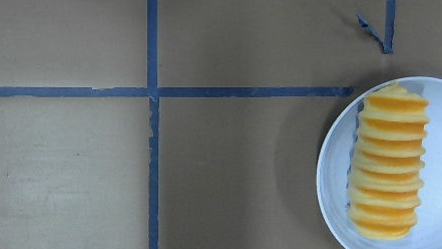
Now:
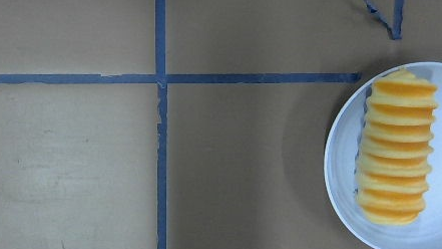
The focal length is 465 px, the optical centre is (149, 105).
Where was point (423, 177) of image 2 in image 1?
[415, 191]
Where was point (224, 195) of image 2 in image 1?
[216, 209]
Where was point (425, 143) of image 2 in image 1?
[417, 157]
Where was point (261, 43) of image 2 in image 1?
[253, 57]
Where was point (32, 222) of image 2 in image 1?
[22, 237]
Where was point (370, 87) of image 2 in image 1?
[362, 102]
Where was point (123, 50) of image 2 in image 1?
[115, 63]
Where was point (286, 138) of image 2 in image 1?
[278, 152]
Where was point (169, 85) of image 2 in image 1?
[161, 99]
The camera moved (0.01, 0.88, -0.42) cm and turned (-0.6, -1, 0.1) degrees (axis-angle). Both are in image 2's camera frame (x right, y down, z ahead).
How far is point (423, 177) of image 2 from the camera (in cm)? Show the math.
In image 1: (415, 191)
Lens distortion: small
Corrected for the turn = (415, 191) rotated by (0.6, 1, -0.1) degrees = (426, 186)
Disparity in y = 186 - 177 = 9 px, too small to triangulate
Depth by eye: about 45.2 cm
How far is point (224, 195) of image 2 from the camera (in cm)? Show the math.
In image 1: (216, 209)
Lens distortion: small
Corrected for the turn = (216, 209) rotated by (0.6, 1, -0.1) degrees = (224, 204)
Disparity in y = 204 - 195 = 9 px, too small to triangulate
Depth by eye: about 49.4 cm
